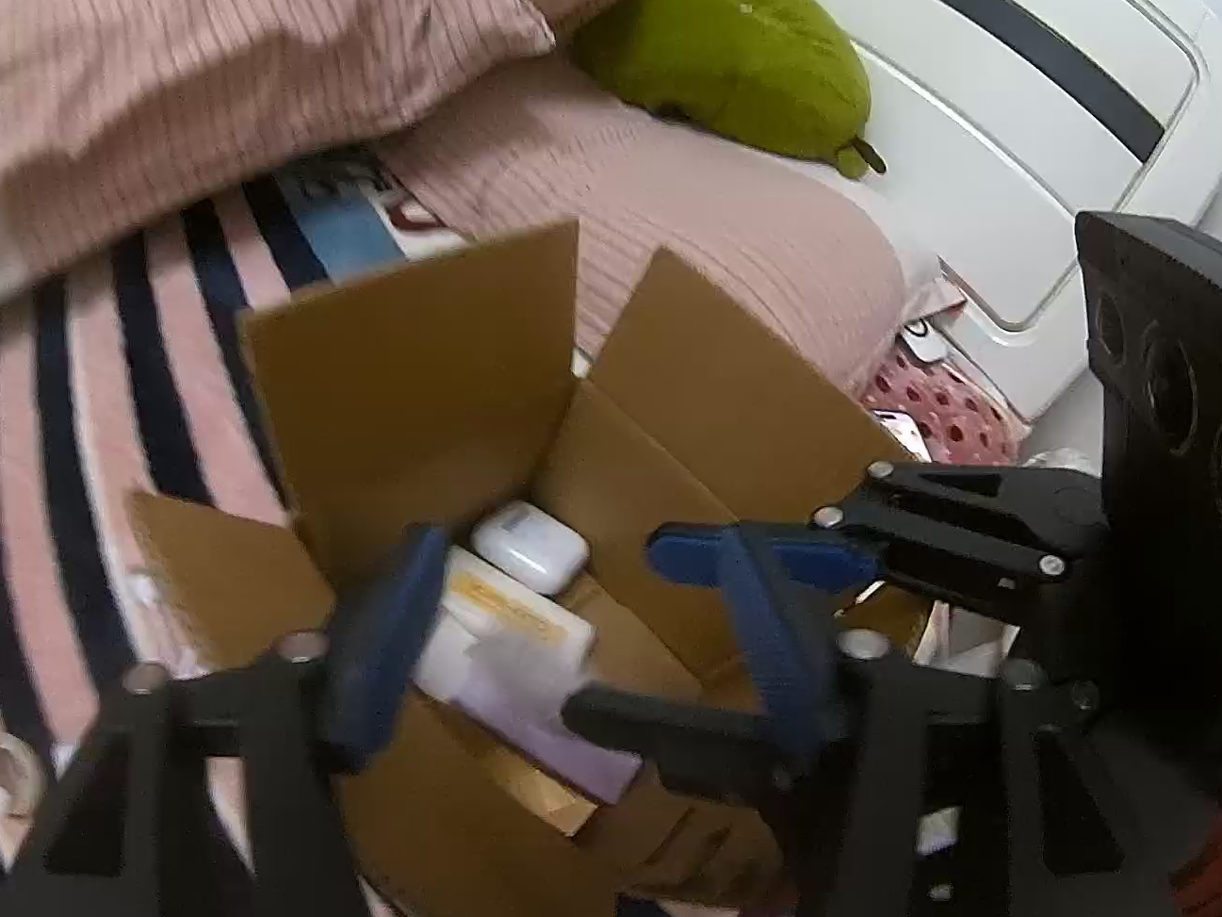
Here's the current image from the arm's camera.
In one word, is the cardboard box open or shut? Open
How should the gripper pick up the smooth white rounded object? Close the fingers gently on opposite sides of it, since its smooth surface could slip, and lift it straight up clear of the cardboard walls.
Quick one: is the object near (529, 547) under 4 in wide? Format: JSON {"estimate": true}
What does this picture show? Black and blue gripper fingers are over a brown box holding a few small items, with striped bedding, pink pillows and a green plush around it.
